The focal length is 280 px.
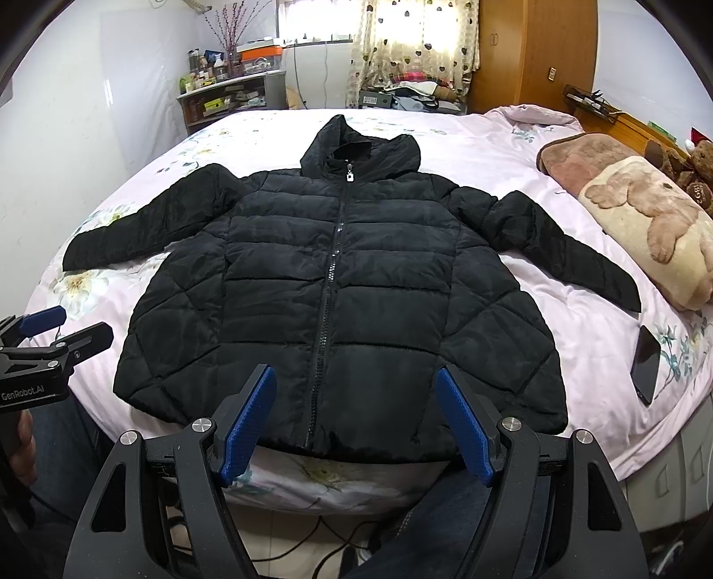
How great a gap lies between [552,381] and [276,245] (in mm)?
357

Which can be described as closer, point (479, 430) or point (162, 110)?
point (479, 430)

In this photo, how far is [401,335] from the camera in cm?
26.0

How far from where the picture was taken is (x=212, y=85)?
4.070 feet

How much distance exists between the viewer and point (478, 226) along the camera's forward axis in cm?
39.9

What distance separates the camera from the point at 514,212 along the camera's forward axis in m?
0.383

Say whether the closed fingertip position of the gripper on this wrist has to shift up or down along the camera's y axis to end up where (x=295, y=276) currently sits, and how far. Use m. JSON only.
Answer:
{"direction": "up", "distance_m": 0.061}

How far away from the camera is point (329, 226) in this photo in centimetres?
39.2

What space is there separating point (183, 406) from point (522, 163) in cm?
103.2

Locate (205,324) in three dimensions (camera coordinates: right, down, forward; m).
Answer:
(-0.162, 0.028, 0.270)

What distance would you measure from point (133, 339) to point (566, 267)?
0.633 meters

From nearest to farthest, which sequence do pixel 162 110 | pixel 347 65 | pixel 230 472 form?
pixel 230 472
pixel 162 110
pixel 347 65

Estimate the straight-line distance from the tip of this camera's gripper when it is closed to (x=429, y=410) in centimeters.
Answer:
11.8

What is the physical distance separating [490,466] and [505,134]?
127.3cm

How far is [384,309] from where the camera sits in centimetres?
28.0

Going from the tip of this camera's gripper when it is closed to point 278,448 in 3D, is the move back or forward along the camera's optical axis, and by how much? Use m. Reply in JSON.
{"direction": "forward", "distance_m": 0.064}

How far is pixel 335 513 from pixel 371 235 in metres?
0.361

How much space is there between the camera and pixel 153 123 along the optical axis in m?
1.102

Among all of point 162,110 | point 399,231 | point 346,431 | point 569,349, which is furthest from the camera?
point 162,110

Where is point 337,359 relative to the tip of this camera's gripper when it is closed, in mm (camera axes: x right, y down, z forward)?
(-16, 18, 113)

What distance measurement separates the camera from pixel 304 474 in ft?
0.711

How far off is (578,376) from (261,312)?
15.23 inches

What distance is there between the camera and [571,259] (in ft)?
1.196

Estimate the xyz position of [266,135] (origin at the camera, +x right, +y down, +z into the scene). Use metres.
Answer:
(-0.296, -0.555, 0.785)

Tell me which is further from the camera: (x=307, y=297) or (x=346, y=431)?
(x=307, y=297)

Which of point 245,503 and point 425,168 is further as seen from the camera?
point 425,168

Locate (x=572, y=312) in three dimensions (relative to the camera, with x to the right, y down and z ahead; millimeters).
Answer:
(325, 22, 312)
